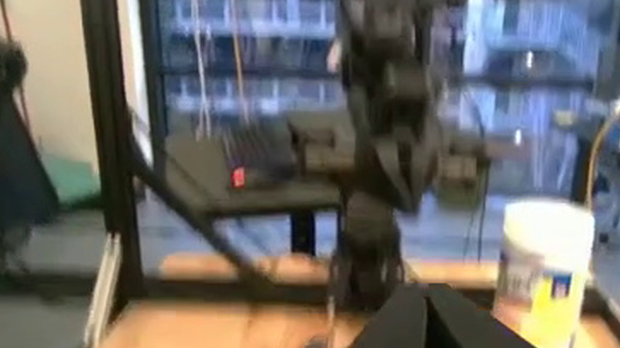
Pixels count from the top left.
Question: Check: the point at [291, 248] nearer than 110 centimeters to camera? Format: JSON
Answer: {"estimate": false}

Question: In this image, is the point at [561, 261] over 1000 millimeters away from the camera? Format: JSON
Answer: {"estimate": false}

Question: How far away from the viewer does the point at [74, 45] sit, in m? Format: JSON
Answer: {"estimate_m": 3.210}

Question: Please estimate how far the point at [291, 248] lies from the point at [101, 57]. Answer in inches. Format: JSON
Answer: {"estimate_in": 38.6}

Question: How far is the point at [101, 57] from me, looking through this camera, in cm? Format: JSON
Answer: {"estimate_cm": 74.9}

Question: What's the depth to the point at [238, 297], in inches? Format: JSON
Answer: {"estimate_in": 34.0}

